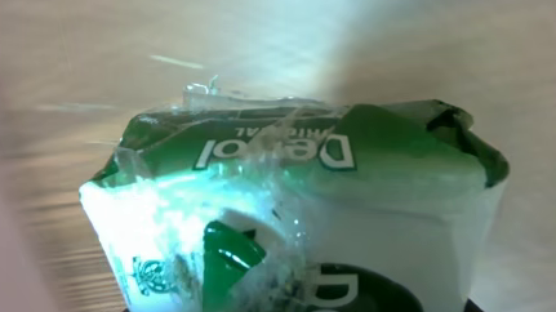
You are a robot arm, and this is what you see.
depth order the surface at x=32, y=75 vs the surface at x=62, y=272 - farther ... surface at x=62, y=272
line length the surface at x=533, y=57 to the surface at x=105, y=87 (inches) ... 8.6
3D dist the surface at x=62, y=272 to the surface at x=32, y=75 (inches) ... 5.0
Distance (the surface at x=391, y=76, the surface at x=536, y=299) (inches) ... 5.9
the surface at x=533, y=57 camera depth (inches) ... 7.3
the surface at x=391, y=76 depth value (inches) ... 7.9
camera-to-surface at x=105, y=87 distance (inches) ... 9.1
